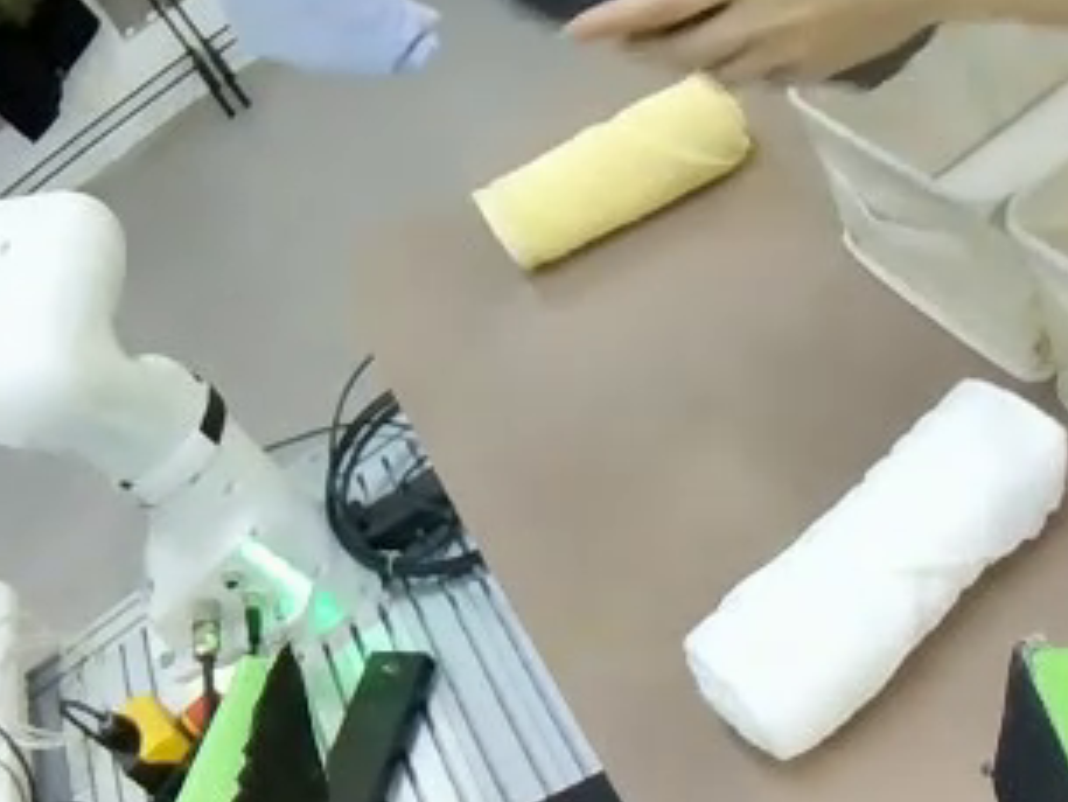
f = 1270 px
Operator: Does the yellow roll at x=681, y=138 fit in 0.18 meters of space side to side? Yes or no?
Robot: yes
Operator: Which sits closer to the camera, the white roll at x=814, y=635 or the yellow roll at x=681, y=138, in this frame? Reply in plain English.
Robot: It looks like the white roll is nearer.
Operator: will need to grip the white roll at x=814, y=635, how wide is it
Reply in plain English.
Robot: It's about 0.08 meters across.
